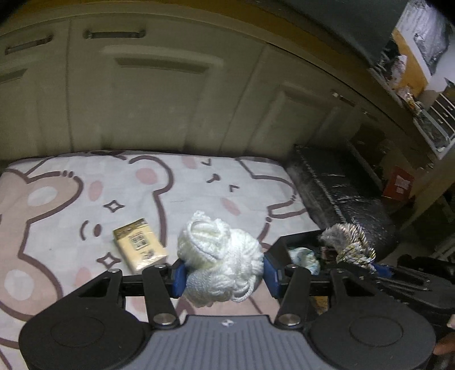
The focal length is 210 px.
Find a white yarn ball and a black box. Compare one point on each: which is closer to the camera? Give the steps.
White yarn ball: pixel (218, 264), depth: about 12.1 cm
Black box: pixel (279, 243), depth: about 31.3 cm
Depths: 12.1 < 31.3
Closer to the camera: white yarn ball
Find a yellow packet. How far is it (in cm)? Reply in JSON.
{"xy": [139, 248], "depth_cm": 27.1}
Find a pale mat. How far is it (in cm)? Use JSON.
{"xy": [56, 205], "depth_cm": 28.0}
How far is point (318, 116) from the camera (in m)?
0.491
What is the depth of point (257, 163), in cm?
53.2
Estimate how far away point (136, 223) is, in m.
0.294
